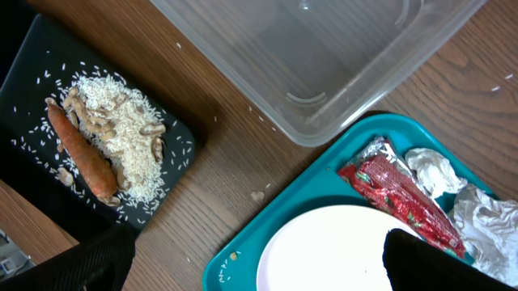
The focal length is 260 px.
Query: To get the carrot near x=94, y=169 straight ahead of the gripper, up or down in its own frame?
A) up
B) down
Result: B) down
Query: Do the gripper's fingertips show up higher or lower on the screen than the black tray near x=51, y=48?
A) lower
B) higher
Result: A) lower
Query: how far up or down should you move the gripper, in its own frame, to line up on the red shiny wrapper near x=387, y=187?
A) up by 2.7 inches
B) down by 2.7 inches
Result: B) down by 2.7 inches
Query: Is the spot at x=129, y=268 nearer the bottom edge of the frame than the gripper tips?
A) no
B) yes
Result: B) yes
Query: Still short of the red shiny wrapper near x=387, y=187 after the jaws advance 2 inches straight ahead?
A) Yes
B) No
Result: A) Yes
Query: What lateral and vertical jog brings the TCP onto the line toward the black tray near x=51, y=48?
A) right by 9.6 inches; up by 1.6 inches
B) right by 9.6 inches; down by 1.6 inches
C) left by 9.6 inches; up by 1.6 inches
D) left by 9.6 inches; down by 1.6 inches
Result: C) left by 9.6 inches; up by 1.6 inches
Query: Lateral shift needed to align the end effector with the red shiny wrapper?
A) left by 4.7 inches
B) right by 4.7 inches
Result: B) right by 4.7 inches
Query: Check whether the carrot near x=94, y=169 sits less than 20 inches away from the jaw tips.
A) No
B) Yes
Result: B) Yes
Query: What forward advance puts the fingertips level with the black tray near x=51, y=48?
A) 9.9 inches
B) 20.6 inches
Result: A) 9.9 inches
